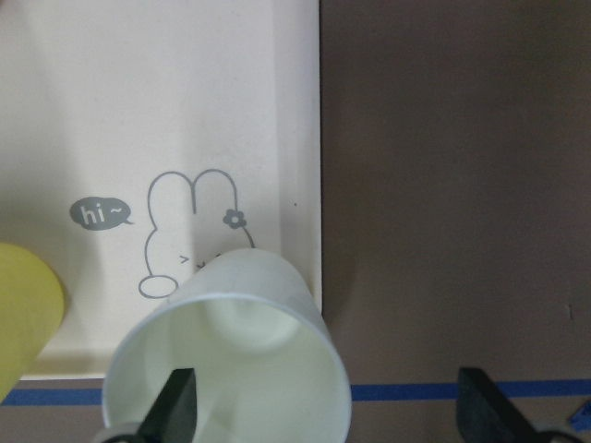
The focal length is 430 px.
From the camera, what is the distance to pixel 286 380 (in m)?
0.19

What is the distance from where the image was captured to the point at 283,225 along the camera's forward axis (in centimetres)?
20.4

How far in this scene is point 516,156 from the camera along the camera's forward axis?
0.20 metres

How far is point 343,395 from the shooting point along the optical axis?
0.445 ft

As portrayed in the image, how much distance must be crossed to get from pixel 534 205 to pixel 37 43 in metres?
0.24

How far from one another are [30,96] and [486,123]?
0.20 meters

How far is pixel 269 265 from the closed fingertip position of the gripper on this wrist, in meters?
0.05

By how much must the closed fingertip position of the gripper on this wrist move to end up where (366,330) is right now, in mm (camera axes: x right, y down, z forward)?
(23, -2, 60)

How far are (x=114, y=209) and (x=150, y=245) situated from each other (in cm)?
2.4

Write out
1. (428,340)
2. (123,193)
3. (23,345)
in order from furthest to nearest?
(428,340), (123,193), (23,345)

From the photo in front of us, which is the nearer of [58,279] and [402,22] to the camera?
[402,22]

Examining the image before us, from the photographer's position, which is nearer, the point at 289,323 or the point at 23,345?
the point at 23,345

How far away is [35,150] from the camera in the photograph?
0.19 metres

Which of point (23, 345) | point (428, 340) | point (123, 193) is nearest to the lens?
point (23, 345)

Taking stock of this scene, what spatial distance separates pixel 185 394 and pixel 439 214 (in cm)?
13.9

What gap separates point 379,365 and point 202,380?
9.2cm

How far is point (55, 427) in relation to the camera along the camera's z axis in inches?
9.08

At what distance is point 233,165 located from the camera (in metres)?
0.20

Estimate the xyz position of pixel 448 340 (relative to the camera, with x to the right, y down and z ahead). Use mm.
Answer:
(78, 61, 222)

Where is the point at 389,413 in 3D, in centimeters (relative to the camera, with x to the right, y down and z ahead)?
(5.0, 10.4, 23.3)

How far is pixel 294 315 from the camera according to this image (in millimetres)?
129

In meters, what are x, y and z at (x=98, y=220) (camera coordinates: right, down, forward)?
(-0.094, -0.002, 0.202)

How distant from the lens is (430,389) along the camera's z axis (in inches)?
9.01

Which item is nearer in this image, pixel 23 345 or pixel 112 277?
pixel 23 345

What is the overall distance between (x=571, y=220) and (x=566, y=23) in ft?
0.29

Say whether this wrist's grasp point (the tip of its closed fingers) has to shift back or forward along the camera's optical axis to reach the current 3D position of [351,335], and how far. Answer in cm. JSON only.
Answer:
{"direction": "forward", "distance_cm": 6.1}

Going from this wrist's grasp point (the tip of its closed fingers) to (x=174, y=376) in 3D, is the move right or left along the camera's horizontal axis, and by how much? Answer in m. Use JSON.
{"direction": "left", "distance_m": 0.052}
